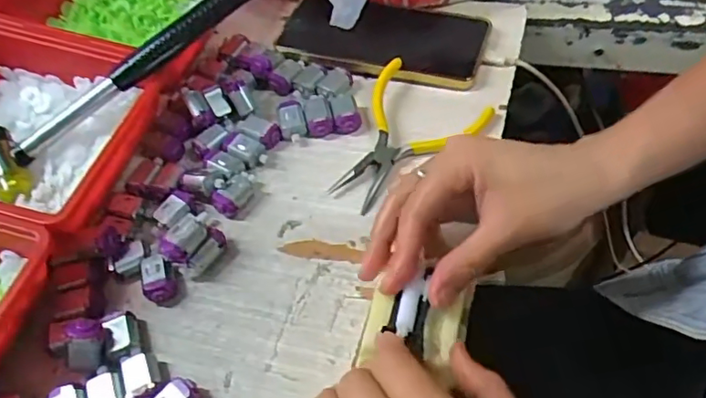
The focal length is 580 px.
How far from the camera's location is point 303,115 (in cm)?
42.5

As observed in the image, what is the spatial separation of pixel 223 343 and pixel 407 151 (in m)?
0.173

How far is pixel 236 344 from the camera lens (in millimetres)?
332

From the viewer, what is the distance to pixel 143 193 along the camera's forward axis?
393 millimetres

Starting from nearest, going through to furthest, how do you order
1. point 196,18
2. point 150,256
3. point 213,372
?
point 213,372
point 150,256
point 196,18

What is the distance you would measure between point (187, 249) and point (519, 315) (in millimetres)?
228

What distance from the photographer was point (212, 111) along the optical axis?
1.410 feet

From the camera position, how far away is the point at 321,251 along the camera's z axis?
364mm

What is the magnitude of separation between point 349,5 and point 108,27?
206mm

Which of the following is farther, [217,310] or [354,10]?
[354,10]

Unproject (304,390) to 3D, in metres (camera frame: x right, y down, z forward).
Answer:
(-0.026, 0.104, 0.313)

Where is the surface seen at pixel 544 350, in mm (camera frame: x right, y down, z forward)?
(131, 104, 397)

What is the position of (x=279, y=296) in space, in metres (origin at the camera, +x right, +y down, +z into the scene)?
(-0.044, 0.059, 0.350)

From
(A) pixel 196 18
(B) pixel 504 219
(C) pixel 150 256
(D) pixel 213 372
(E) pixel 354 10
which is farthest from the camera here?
(E) pixel 354 10

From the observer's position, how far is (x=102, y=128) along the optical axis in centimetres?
41.1

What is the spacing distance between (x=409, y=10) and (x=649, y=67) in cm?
21.5

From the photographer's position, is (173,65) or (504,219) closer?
(504,219)

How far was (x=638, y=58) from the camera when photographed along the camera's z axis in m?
0.496

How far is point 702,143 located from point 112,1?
46.6 cm

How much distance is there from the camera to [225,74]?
0.460 metres

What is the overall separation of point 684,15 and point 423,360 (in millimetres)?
379

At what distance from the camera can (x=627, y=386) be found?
0.387 m

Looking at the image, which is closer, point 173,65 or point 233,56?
point 173,65
